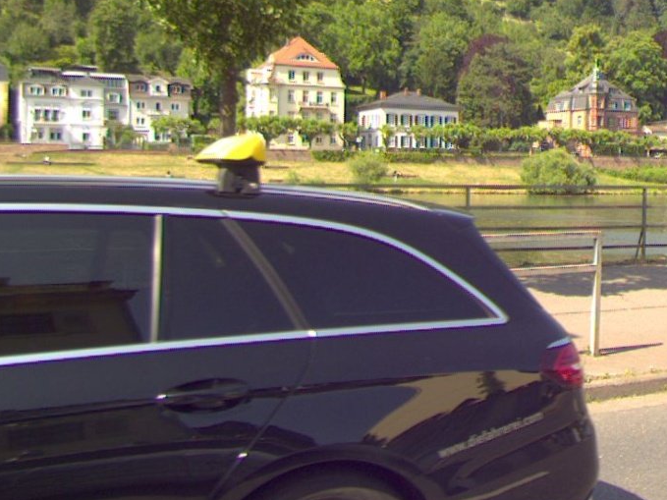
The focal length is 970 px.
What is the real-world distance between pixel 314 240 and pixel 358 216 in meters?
0.16

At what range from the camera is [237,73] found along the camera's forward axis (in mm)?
10564

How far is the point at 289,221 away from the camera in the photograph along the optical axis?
10.4 feet

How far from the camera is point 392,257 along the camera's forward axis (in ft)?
10.6

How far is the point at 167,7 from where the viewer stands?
10.1m

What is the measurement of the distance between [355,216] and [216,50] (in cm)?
737

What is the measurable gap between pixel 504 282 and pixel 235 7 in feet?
22.9

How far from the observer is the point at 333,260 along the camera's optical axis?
9.93ft

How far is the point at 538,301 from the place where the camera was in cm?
327

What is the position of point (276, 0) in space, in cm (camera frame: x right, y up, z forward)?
(-53, 231, 951)

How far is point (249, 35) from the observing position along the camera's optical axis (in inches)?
388

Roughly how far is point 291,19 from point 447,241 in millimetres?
7129

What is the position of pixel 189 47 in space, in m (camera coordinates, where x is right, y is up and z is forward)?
(-1.71, 2.39, 12.38)

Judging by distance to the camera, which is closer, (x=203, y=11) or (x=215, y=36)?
(x=215, y=36)

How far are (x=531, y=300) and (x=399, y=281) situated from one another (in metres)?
0.45

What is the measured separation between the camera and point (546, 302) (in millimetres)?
3305

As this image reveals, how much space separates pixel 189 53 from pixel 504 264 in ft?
30.9

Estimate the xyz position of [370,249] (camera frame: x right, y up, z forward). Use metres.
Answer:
(0.13, 0.00, 3.20)

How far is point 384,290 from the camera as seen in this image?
322cm
